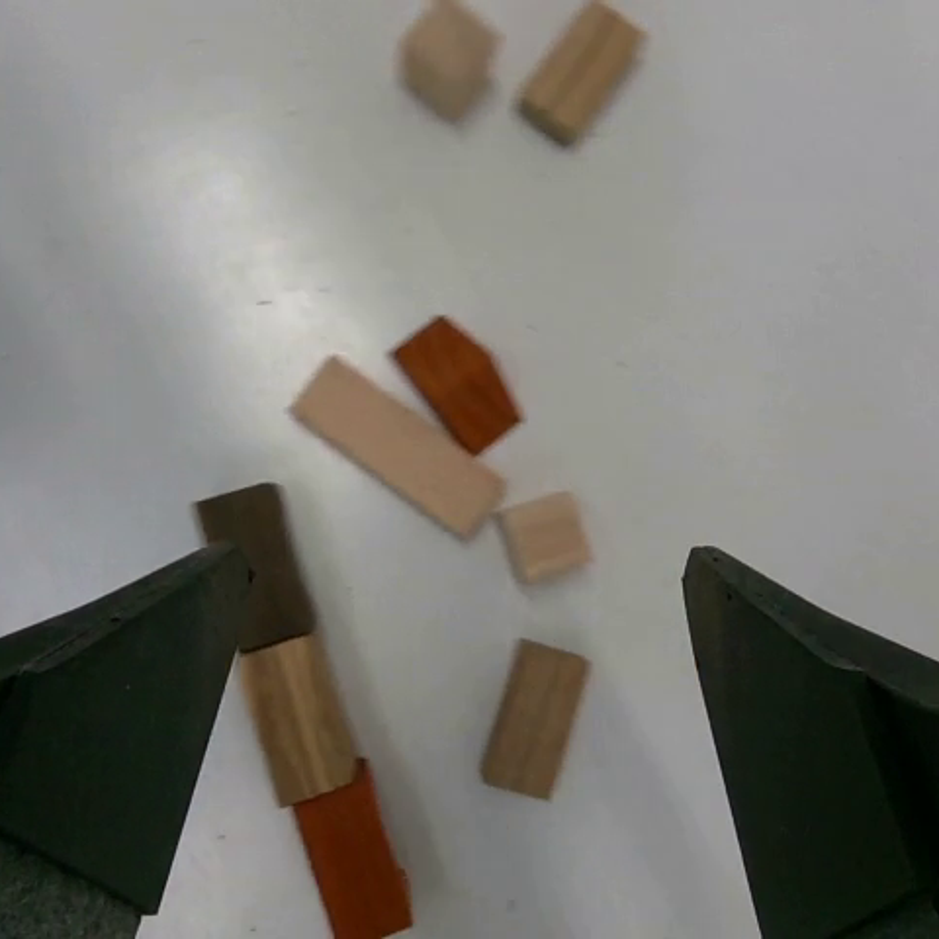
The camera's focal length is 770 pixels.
Q1. How far to go forward till I'm level with the dark brown block at pixel (247, 517)? Tell me briefly.
A1. It's 3.5 inches.

Q2. How far apart sideways are the gripper tips and the short tan block at pixel (290, 689), and in what direction? Tell me briefly.
A2. Maybe 2.8 inches left.

Q3. Can you tell me the distance from the gripper's fingers to the orange block at pixel (364, 889)? Tell me briefly.
A3. About 8.0 inches.

Q4. The dark brown block at pixel (247, 517) sideways from the fingers: how far? Tell me briefly.
A4. Best guess: 3.4 inches left.

